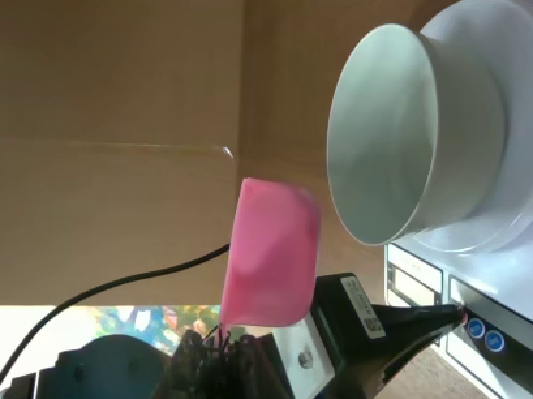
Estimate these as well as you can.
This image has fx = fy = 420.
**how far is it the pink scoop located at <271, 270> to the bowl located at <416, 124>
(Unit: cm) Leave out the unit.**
20.6

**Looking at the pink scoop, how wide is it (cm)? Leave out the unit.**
2.2

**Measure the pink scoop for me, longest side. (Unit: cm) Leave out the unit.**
3.6

